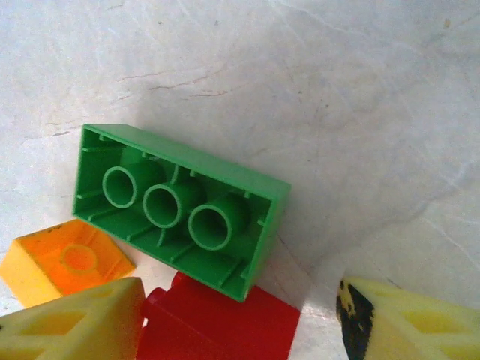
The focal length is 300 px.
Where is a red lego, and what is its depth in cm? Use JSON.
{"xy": [196, 322], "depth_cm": 8.0}
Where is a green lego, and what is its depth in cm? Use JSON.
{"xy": [202, 213], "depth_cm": 8.4}
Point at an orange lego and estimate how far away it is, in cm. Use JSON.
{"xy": [69, 258], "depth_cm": 10.7}
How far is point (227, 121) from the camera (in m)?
0.10
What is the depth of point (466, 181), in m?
0.08
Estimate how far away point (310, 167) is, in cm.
8.9
